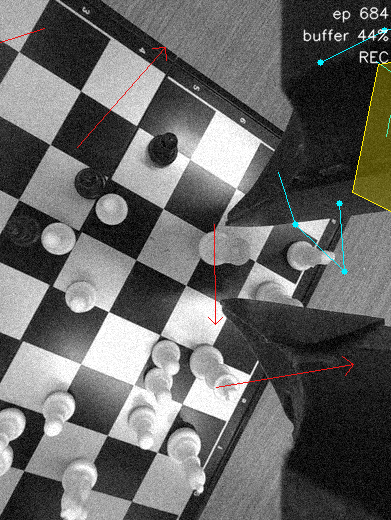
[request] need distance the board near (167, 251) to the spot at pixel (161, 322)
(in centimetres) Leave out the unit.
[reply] 4.0
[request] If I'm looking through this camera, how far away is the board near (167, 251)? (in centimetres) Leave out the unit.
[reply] 17.5
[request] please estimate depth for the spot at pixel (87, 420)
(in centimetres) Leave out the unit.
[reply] 17.1
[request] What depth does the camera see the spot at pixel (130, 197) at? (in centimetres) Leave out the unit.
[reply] 16.8
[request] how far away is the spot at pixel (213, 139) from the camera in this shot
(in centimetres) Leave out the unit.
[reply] 17.8
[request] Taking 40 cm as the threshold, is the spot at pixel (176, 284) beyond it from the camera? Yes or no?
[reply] no
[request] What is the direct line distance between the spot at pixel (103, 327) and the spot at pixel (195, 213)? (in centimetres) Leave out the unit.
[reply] 8.0
